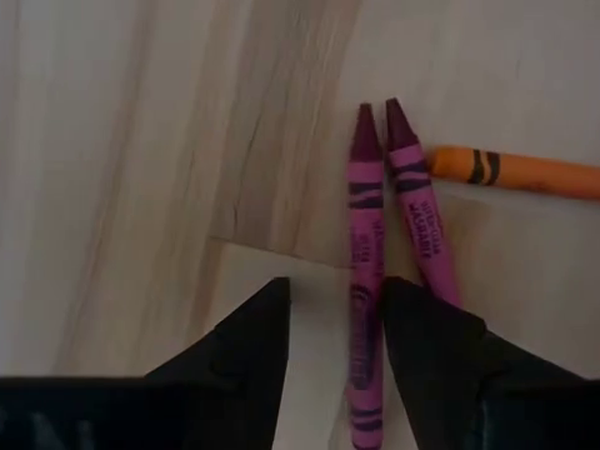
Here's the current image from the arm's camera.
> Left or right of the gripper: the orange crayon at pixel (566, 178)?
Right
